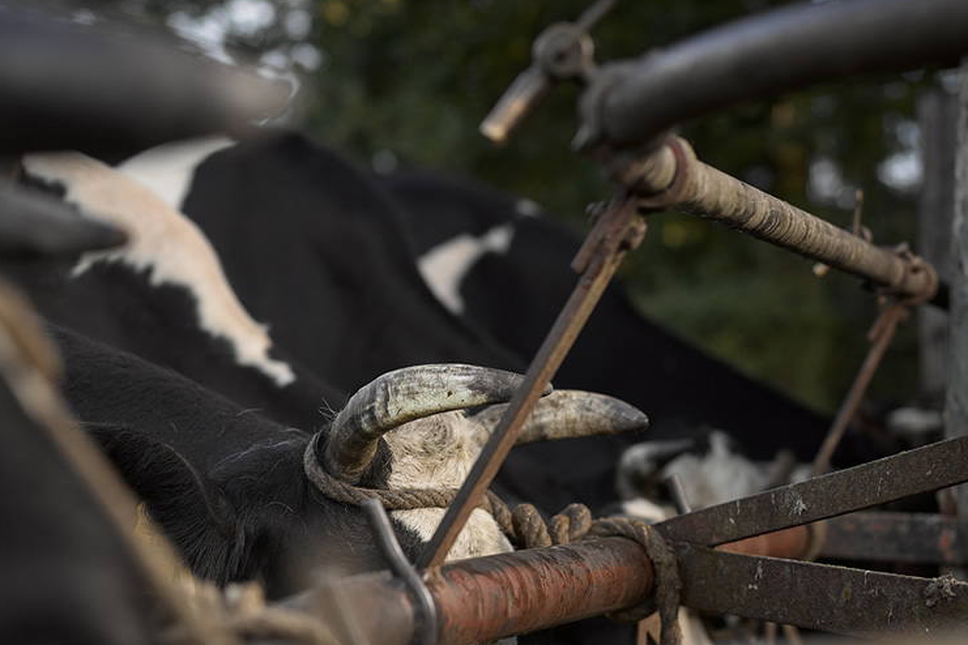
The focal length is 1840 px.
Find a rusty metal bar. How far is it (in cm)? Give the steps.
Location: (511, 594)
Endpoints: (284, 602), (805, 543)
Span in the image = √((805 − 284)² + (602 − 543)²) = 524 px
Physical span ≈ 50.5 cm
Depth = focal length × physical span ÷ span in the image = 1840 × 50.5 ÷ 524 = 177.3 cm
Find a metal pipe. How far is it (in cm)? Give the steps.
Location: (540, 368)
Endpoints: (425, 572), (634, 206)
Span in the image = √((634 − 425)² + (572 − 206)²) = 421 px
Physical span ≈ 39.4 cm
Depth = focal length × physical span ÷ span in the image = 1840 × 39.4 ÷ 421 = 172.2 cm
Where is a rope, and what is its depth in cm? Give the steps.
Location: (534, 533)
Endpoints: (305, 457), (681, 588)
Span in the image = √((681 − 305)² + (588 − 457)²) = 398 px
Physical span ≈ 45.1 cm
Depth = focal length × physical span ÷ span in the image = 1840 × 45.1 ÷ 398 = 208.5 cm
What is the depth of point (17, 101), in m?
1.23
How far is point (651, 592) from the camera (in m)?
2.05
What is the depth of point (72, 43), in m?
1.24
